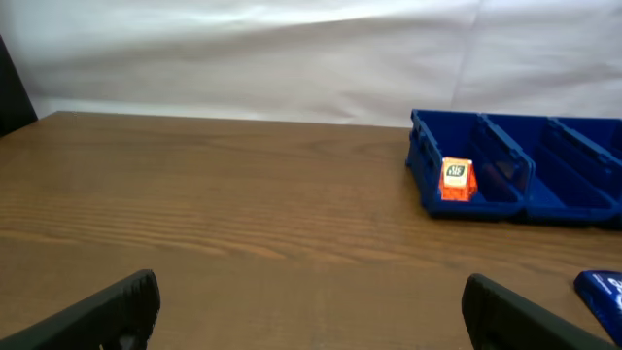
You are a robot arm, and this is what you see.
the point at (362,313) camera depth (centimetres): 27.2
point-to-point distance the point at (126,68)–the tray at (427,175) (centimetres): 57.5
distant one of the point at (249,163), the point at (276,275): point at (249,163)
